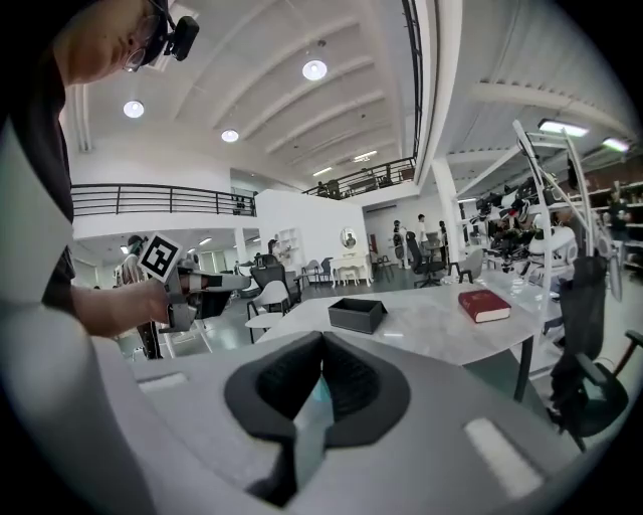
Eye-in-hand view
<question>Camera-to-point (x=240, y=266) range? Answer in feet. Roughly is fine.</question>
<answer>It's about 15 feet away.</answer>
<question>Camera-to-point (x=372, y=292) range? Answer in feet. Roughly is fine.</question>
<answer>It's about 11 feet away.</answer>
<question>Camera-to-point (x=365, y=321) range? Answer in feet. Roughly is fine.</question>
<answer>It's about 2 feet away.</answer>
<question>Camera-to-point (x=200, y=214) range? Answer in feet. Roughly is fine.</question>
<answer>It's about 13 feet away.</answer>
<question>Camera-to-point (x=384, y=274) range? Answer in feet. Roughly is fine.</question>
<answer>It's about 15 feet away.</answer>
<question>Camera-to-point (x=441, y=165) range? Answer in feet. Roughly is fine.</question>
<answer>It's about 7 feet away.</answer>
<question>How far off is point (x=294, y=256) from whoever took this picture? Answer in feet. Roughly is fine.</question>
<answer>It's 16 feet away.</answer>
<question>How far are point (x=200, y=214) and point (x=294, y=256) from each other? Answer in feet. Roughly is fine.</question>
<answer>Somewhere around 11 feet.</answer>
